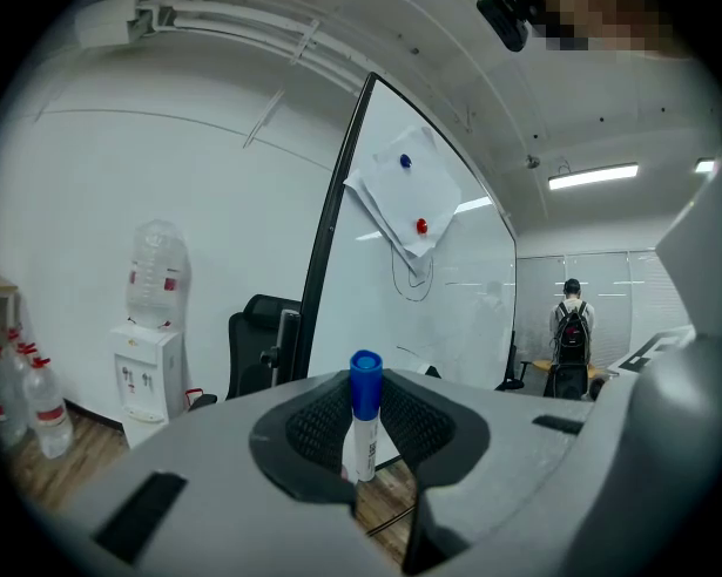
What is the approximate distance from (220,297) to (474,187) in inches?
53.47

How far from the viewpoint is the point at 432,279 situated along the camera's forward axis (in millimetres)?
354

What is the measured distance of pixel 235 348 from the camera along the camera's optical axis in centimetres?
80.2

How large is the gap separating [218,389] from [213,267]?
74.7 centimetres

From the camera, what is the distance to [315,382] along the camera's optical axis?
0.089 m

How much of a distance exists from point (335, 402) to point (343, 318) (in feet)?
0.513

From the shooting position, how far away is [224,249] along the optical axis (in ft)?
2.916

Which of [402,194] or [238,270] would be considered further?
[238,270]

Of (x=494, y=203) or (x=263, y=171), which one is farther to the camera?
(x=263, y=171)

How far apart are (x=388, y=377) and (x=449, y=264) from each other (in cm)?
37.2

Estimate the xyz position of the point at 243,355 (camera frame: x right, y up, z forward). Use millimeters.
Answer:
(-629, -365, 820)

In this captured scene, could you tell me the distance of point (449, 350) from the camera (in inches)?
15.82

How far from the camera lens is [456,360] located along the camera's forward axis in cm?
42.9

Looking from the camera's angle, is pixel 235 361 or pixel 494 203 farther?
pixel 235 361

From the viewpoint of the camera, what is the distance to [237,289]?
3.063ft

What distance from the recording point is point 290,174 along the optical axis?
110.0 centimetres

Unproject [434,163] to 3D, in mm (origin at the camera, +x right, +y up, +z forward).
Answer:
(185, 312, 367)

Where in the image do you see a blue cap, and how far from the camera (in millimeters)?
[363, 414], 101 millimeters
